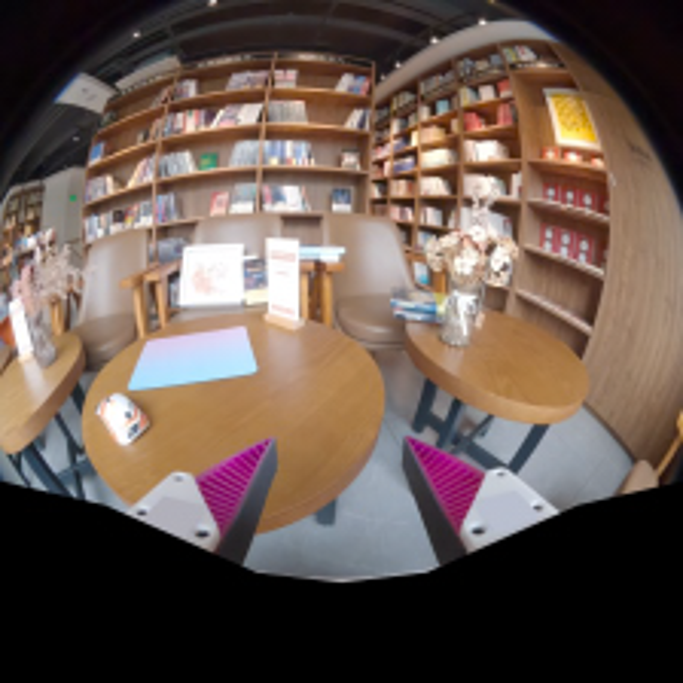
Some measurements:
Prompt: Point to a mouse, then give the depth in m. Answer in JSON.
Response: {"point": [123, 416], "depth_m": 0.264}

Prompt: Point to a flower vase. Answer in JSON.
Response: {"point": [464, 282]}

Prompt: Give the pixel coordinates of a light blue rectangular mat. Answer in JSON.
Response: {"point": [193, 358]}

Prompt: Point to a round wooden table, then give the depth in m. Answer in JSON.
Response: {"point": [291, 413], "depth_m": 0.370}

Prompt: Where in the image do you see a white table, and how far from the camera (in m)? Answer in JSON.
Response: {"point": null, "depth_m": null}

